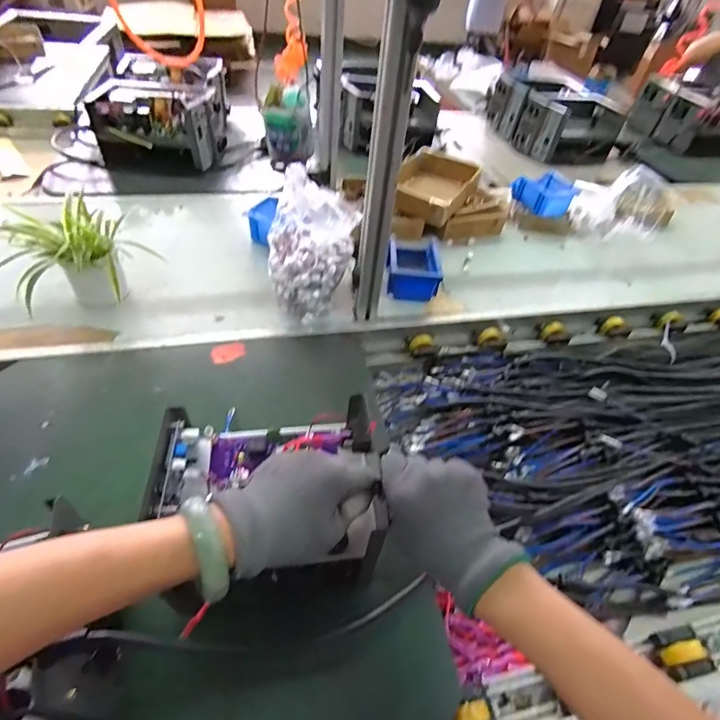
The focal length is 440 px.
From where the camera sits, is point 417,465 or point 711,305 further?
point 711,305

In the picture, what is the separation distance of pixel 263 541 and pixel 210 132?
119.3cm

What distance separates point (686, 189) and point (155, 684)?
181.5 centimetres

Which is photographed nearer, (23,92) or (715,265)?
(715,265)

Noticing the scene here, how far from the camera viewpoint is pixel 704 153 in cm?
159.6

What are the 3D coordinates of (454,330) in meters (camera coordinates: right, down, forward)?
(0.196, -0.061, 0.912)

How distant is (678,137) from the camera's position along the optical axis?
154.2 cm

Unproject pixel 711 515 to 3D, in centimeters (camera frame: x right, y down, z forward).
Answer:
(52.6, 23.3, 65.7)

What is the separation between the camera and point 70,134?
4.219 feet

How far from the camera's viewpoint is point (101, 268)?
773 mm

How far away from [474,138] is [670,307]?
3.305 feet

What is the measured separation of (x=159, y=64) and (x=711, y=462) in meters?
1.702

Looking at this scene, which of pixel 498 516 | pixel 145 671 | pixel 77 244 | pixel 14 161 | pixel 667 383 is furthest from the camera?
pixel 14 161

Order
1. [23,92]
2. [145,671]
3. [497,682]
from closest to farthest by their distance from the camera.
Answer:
[145,671]
[497,682]
[23,92]

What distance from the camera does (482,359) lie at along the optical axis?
868mm

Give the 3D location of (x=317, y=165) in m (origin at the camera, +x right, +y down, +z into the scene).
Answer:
(-0.104, -0.476, 1.073)

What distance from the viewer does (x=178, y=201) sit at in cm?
112.0

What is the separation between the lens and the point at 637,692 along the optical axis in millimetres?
278

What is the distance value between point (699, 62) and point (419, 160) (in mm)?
1680

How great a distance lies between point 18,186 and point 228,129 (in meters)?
0.644

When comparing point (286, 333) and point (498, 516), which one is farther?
point (286, 333)

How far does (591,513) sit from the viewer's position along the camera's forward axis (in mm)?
652

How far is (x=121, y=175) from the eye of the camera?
117.9cm
